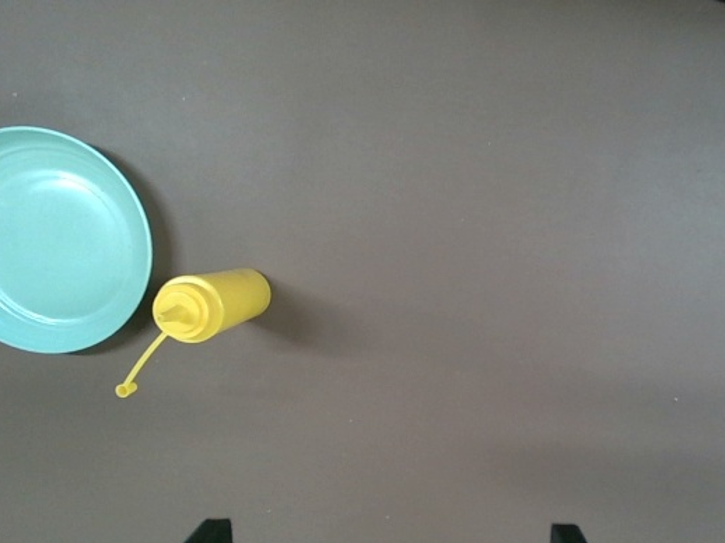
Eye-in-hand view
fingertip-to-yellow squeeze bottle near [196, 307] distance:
26.8 cm
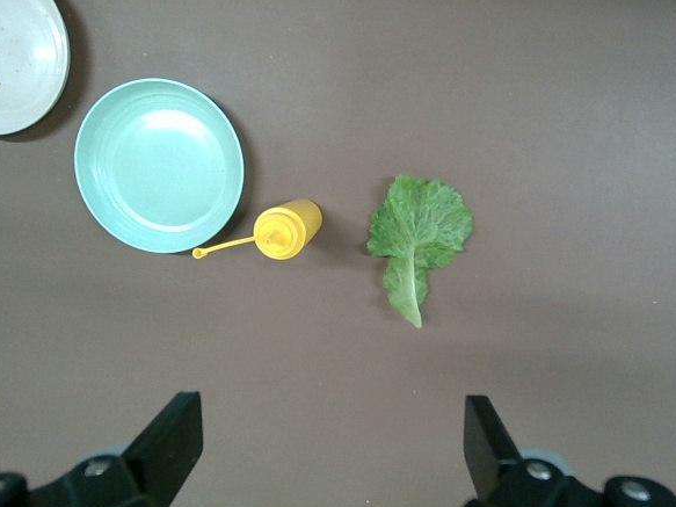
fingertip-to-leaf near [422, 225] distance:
37.2 cm
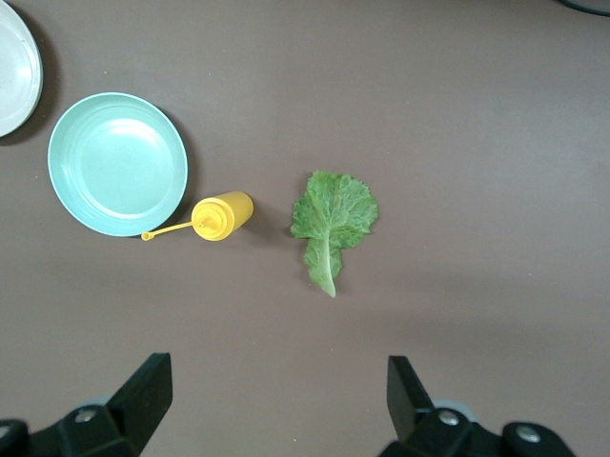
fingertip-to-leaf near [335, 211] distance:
36.5 cm
